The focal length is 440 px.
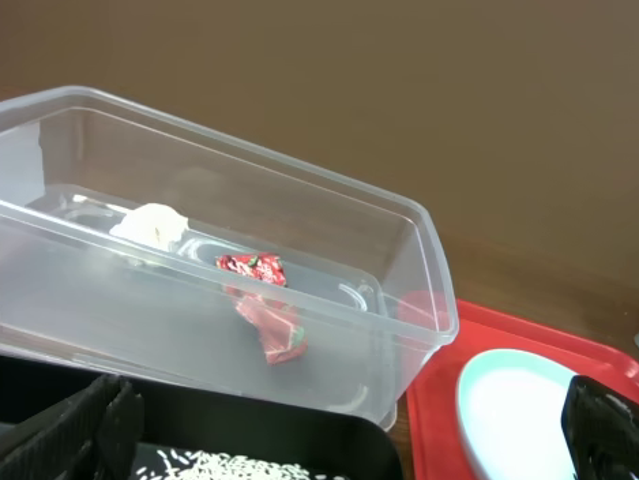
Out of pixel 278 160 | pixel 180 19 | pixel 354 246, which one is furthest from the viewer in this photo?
pixel 180 19

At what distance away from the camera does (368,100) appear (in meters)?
0.556

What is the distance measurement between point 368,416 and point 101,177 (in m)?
0.302

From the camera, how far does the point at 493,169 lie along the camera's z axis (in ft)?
1.940

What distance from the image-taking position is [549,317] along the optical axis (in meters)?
0.513

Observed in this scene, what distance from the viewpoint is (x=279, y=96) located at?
0.561 metres

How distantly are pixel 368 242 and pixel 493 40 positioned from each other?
305 mm

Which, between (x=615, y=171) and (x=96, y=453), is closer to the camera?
(x=96, y=453)

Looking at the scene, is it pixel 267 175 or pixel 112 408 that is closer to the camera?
pixel 112 408

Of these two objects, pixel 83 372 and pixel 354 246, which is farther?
pixel 354 246

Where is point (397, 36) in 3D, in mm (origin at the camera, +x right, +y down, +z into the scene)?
(92, -241, 516)

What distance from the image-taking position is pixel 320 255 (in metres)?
0.430

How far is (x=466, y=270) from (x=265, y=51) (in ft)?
1.199

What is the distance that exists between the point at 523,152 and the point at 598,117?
3.98 inches

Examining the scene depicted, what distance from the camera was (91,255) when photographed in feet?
0.743

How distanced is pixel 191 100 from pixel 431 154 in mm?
318

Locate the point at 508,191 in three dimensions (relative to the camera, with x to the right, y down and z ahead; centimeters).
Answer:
(26.8, -6.8, 60.6)

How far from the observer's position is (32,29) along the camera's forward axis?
0.542 m

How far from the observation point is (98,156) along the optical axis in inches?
15.34

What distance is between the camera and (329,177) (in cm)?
38.3

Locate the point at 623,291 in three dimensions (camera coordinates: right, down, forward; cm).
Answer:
(47.6, 8.0, 65.3)

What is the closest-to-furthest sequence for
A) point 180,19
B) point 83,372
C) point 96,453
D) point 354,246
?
1. point 96,453
2. point 83,372
3. point 354,246
4. point 180,19

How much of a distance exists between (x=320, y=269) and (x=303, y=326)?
0.188 metres
